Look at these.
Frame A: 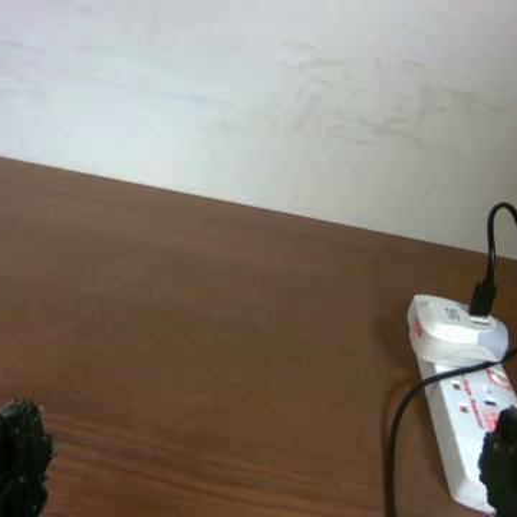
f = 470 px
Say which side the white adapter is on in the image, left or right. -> Right
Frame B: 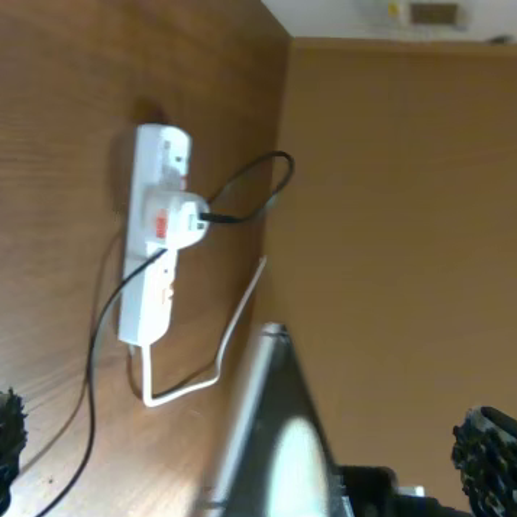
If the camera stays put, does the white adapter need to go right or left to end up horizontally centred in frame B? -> Right
